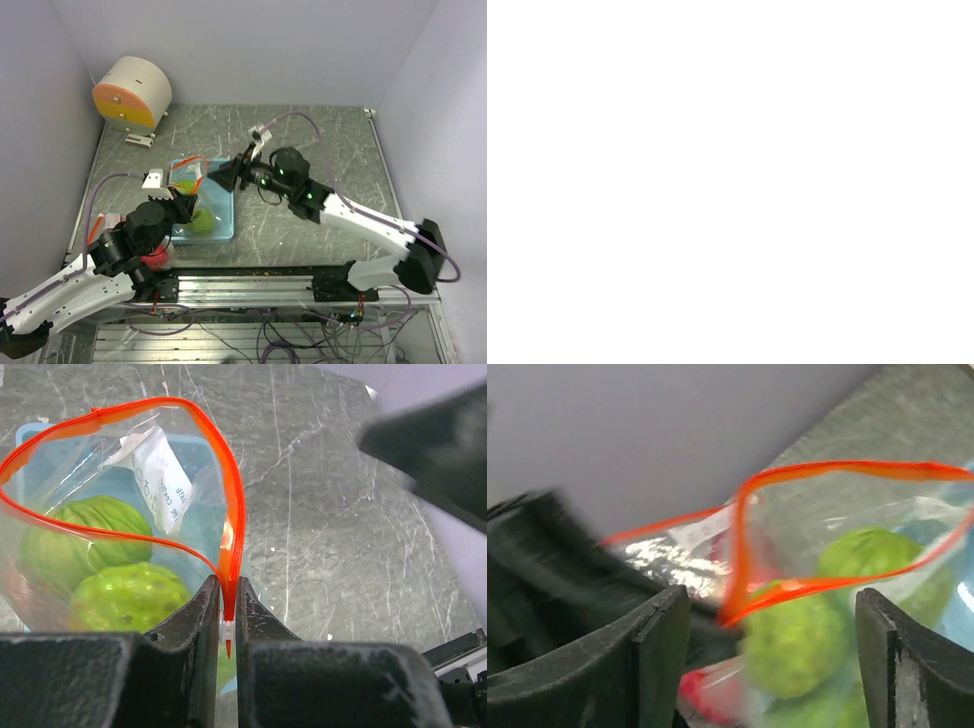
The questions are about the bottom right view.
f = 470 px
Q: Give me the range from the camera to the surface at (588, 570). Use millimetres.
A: 224
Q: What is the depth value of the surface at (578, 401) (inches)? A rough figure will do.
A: 23
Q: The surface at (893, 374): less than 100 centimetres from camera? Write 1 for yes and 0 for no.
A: 1
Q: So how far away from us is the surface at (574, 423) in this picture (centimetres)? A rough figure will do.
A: 60
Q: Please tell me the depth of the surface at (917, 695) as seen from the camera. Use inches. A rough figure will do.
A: 3
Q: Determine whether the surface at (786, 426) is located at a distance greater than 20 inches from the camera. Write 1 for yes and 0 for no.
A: 1
